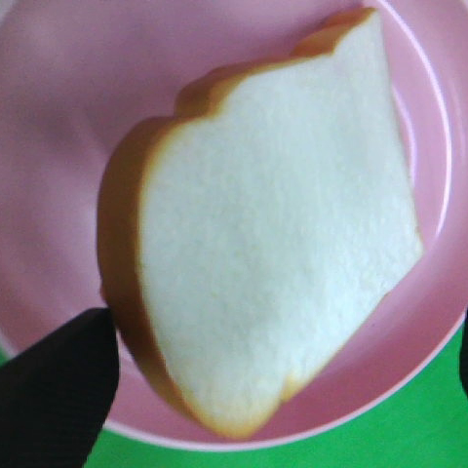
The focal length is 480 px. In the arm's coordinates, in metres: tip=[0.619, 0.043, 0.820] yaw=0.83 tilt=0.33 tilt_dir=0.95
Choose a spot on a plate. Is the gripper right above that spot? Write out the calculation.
Plate: pixel (72, 72)
Going straight down, the gripper lands at: (224, 236)
Gap right in the picture ≈ -0.047 m
Gap up in the picture ≈ 0.060 m
Picture right, in the arm's axes = (cos(yaw), sin(yaw)) = (cos(0.83), sin(0.83)) = (0.675, 0.738)
Picture up, in the arm's axes = (-sin(yaw), cos(yaw)) = (-0.738, 0.675)
Move = gap right × picture right + gap up × picture up = -0.047 × (0.675, 0.738) + 0.060 × (-0.738, 0.675) = (-0.076, 0.006) m
Goal = tip + move = (0.619, 0.043) + (-0.076, 0.006) = (0.543, 0.049) m
Length of the move = √((-0.076)² + 0.006²) = 0.076 m
Lined up (within 0.02 m)? 0.076 ≥ 0.02, so no
